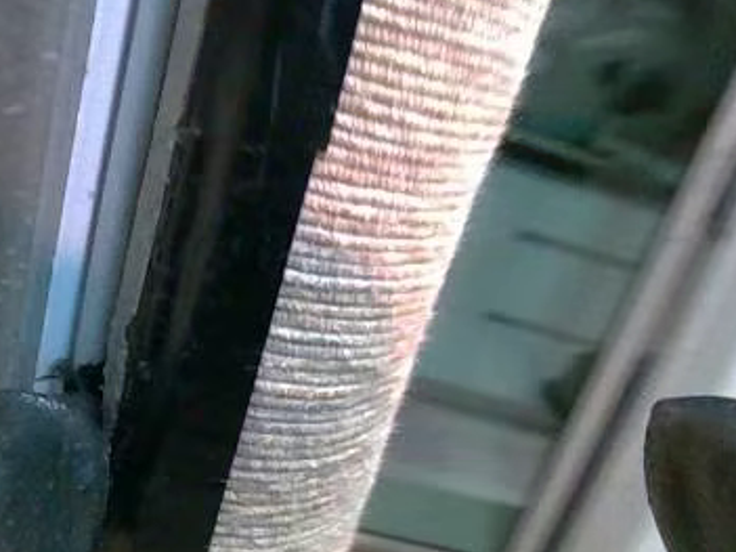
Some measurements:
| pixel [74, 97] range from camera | 0.083 meters. |
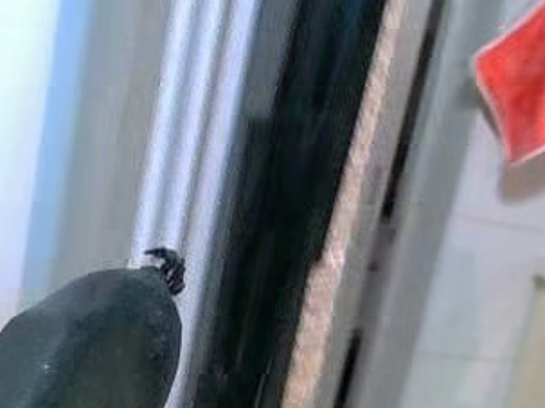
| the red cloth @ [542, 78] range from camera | 0.930 meters. |
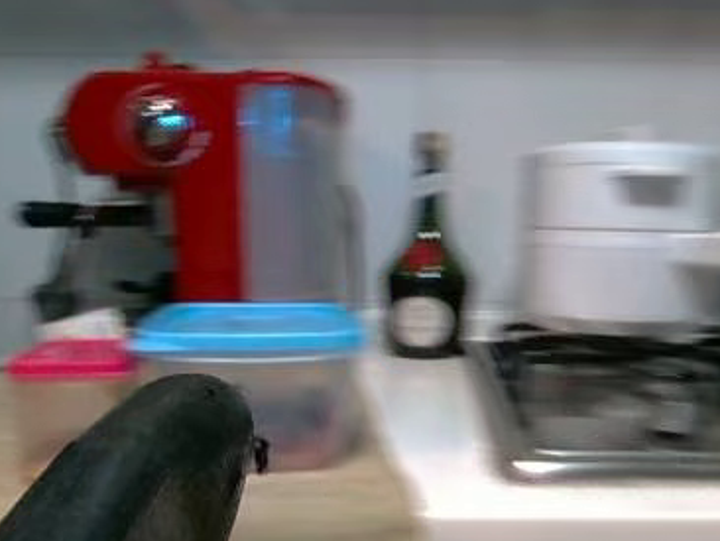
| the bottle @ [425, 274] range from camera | 0.829 meters. |
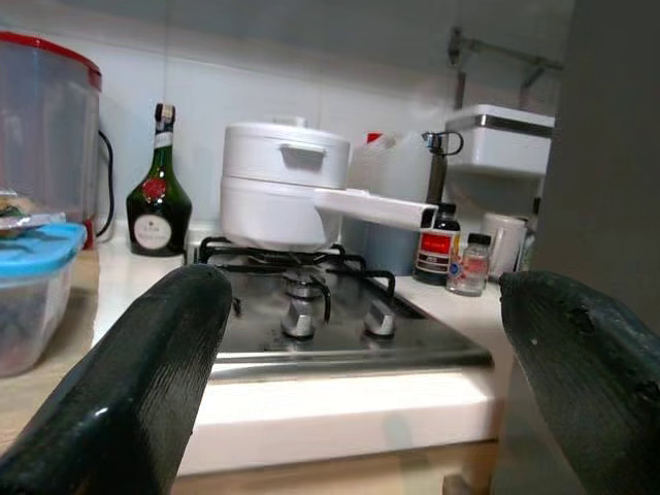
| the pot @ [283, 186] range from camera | 0.562 meters. |
